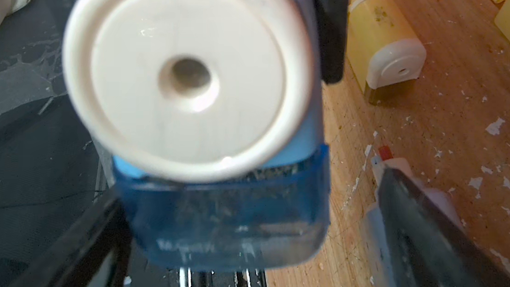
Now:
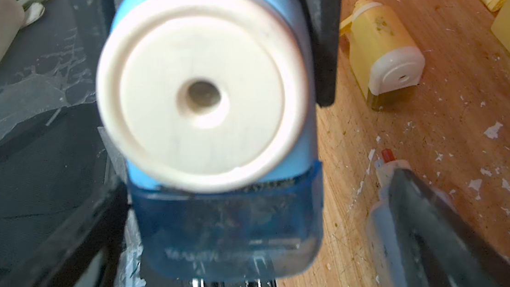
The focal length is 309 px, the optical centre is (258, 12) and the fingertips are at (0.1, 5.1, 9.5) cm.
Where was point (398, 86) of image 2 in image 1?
[397, 79]
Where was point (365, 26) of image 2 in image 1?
[364, 17]
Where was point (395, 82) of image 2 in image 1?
[394, 76]
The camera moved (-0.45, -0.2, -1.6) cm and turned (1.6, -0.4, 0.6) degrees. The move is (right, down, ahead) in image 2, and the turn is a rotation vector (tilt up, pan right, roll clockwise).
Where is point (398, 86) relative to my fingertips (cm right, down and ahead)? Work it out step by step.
Same point in image 1: (397, 79)
Lens distortion: small
Corrected for the turn = (397, 79) rotated by (-1.6, 0.4, -0.6) degrees = (401, 87)
Parallax in x = 401 - 398 = 3 px, too small to triangulate
Estimated depth ~ 29.0 cm
Right of the camera ~ 13.1 cm
Down from the camera ~ 6.5 cm
Offset = (right, down, depth) - fingertips = (13.1, 6.5, 29.0) - (0.1, 5.1, 9.5) = (13.0, 1.4, 19.5) cm
Between the fingers? no
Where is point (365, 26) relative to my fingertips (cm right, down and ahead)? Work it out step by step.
Same point in image 1: (364, 17)
Lens distortion: small
Corrected for the turn = (364, 17) rotated by (-1.6, 0.4, -0.6) degrees = (367, 25)
Parallax in x = 367 - 365 = 2 px, too small to triangulate
Estimated depth ~ 29.8 cm
Right of the camera = (x - centre x) * depth / focal length = (365 - 258) * 29.8 / 309 = 10.3 cm
Down from the camera = (y - centre y) * depth / focal length = (26 - 12) * 29.8 / 309 = 1.4 cm
Offset = (right, down, depth) - fingertips = (10.3, 1.4, 29.8) - (0.1, 5.1, 9.5) = (10.2, -3.7, 20.3) cm
Between the fingers? no
